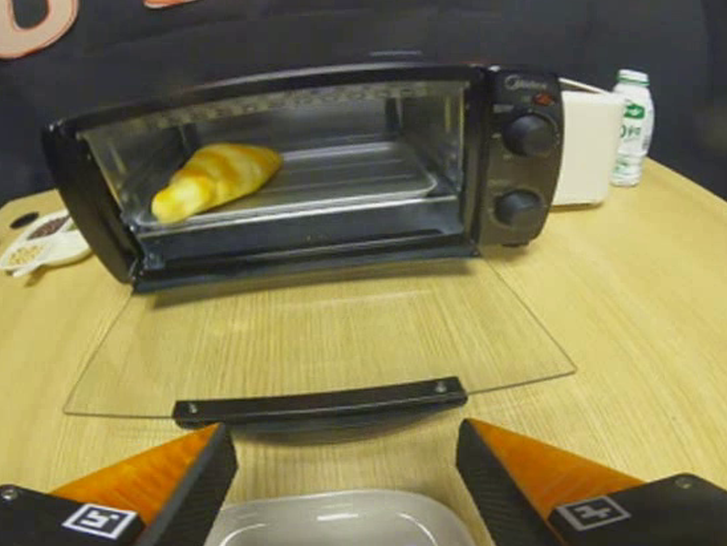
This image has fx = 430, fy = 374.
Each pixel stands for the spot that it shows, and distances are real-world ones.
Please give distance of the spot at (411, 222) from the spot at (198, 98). 186 millimeters
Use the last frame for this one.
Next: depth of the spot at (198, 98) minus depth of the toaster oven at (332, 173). -123 millimeters
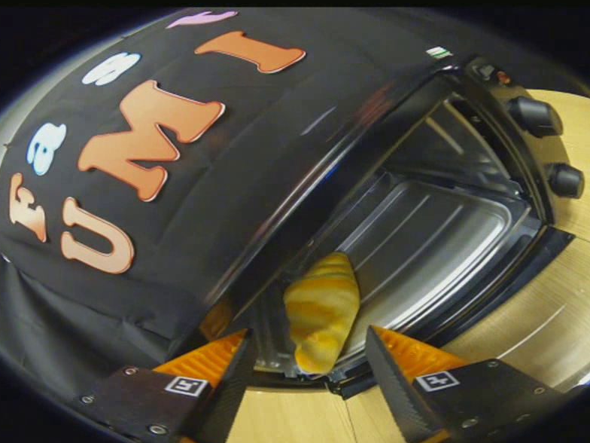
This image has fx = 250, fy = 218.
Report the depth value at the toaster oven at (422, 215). 205 millimeters
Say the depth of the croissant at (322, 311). 193 millimeters
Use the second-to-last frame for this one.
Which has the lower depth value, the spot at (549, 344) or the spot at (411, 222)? the spot at (549, 344)
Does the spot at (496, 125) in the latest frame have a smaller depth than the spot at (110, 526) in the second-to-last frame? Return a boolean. false
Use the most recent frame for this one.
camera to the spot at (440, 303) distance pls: 145 millimeters
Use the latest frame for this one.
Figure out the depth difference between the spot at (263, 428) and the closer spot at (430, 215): 71 millimeters
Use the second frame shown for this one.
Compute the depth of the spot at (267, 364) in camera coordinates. 203 millimeters
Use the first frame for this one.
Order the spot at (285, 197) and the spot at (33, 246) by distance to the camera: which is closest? the spot at (285, 197)
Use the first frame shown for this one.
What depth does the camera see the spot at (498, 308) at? 300 millimeters
